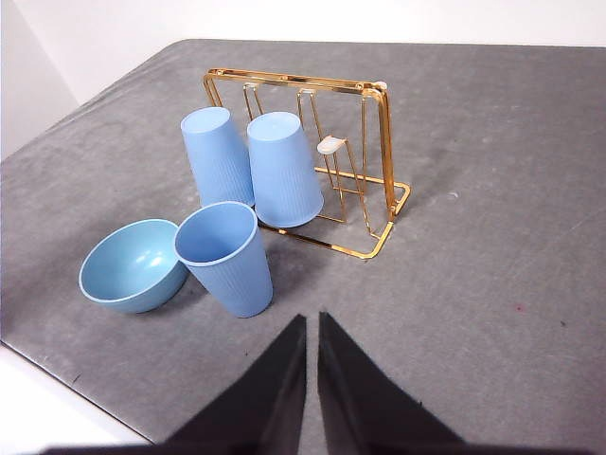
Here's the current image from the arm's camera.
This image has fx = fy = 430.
closer to camera (the cupboard at pixel 383,142 vs the bowl at pixel 128,266) = The cupboard.
closer to camera (the spot at pixel 6,81 vs the spot at pixel 538,272) = The spot at pixel 538,272.
closer to camera (the upright cup at pixel 228,259 vs the spot at pixel 125,136) = The upright cup at pixel 228,259.
closer to camera (the spot at pixel 154,19 vs the spot at pixel 296,210) = The spot at pixel 296,210.
the spot at pixel 390,175 depth (from camera) = 18 inches.
Euclidean distance the upright cup at pixel 228,259 to the cupboard at pixel 383,142 = 8 inches.
